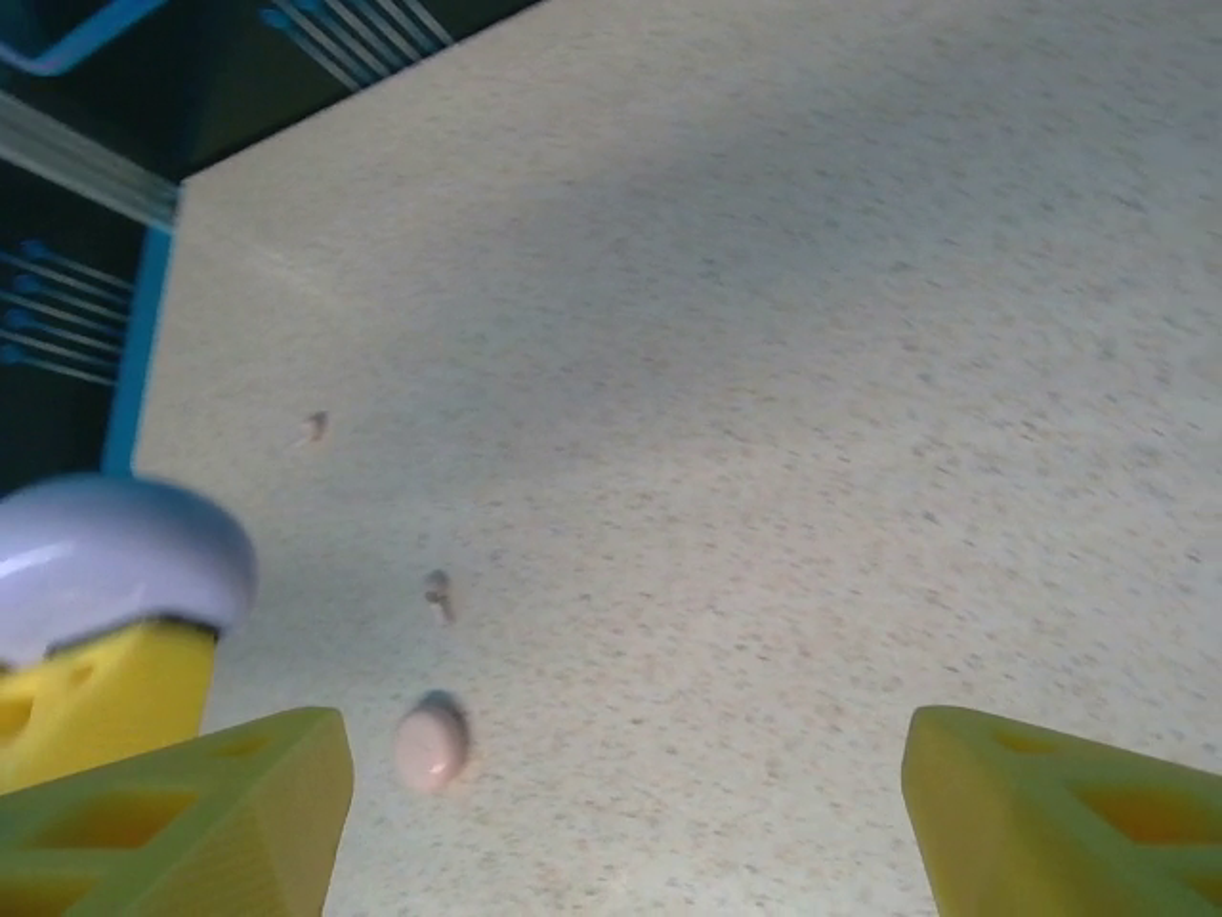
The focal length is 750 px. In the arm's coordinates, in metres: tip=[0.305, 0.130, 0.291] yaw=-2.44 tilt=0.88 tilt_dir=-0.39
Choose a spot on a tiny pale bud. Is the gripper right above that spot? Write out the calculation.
Tiny pale bud: pixel (438, 595)
Going straight down, the gripper lands at: (939, 705)
Error right in the image ≈ -0.293 m
Error up in the image ≈ 0.067 m
Image right, in the arm's axes = (cos(yaw), sin(yaw)) = (cos(-2.44), sin(-2.44)) = (-0.764, -0.645)
Image up, in the arm's axes = (-sin(yaw), cos(yaw)) = (0.645, -0.764)
Move = error right × image right + error up × image up = -0.293 × (-0.764, -0.645) + 0.067 × (0.645, -0.764) = (0.267, 0.138) m
Goal = tip + move = (0.305, 0.130) + (0.267, 0.138) = (0.572, 0.268) m
Distance to move = √(0.267² + 0.138²) = 0.301 m
Lined up (within 0.02 m)? 0.301 ≥ 0.02, so no
